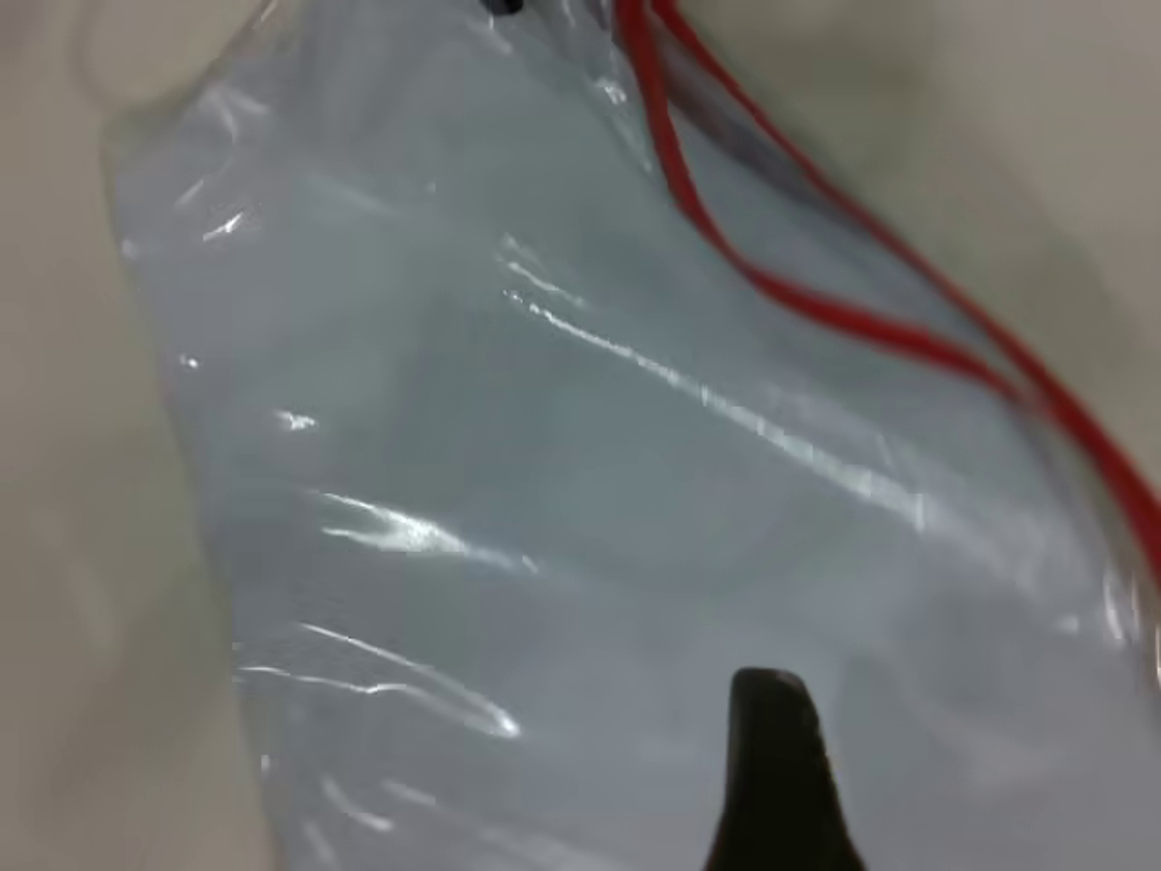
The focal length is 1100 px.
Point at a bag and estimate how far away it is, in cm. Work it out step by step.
Pixel: (545, 545)
Opposite edges: (180, 435), (1107, 435)
Span in pixels = 1107 - 180 = 927 px
True span ≈ 25.1 cm
Depth = focal length · true span / span in pixels = 1100 · 25.1 / 927 = 29.8 cm
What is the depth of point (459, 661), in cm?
29.2
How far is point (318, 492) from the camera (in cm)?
31.4
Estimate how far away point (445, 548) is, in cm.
29.9
